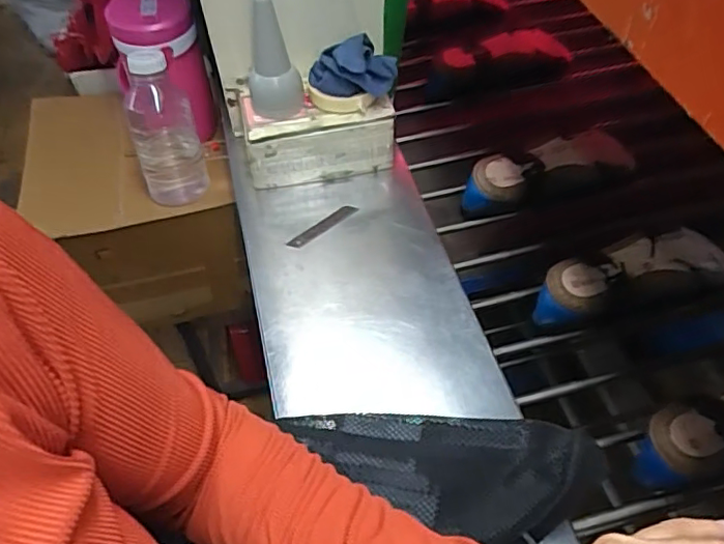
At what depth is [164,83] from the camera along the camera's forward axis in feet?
2.649

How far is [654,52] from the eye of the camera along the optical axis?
1.080ft

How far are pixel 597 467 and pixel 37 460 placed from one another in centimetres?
41.2

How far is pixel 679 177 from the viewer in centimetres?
87.9

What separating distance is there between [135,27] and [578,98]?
2.377 ft

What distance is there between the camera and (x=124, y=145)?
1019mm

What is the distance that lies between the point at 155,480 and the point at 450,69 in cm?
82.8

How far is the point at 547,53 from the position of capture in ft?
3.307

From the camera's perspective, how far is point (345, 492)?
0.336 metres

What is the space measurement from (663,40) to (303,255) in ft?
1.601

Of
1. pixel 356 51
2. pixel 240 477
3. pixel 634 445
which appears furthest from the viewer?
pixel 356 51

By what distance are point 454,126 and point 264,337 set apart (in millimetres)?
506

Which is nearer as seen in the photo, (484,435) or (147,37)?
(484,435)

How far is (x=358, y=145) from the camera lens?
77.5 cm

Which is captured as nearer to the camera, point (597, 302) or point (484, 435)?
point (484, 435)

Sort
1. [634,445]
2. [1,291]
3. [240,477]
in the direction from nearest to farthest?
[1,291] < [240,477] < [634,445]

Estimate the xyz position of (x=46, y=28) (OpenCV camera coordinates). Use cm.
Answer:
(-124.4, -95.7, 228.3)

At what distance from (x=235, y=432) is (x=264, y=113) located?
51.1cm

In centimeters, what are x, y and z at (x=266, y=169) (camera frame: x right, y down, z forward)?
(-12.6, -13.5, 77.5)

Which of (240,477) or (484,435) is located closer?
(240,477)

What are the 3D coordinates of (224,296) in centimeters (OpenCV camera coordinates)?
(-25.8, 4.5, 110.9)

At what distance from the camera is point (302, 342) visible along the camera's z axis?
2.165 feet

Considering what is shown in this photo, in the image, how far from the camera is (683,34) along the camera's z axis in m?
0.308
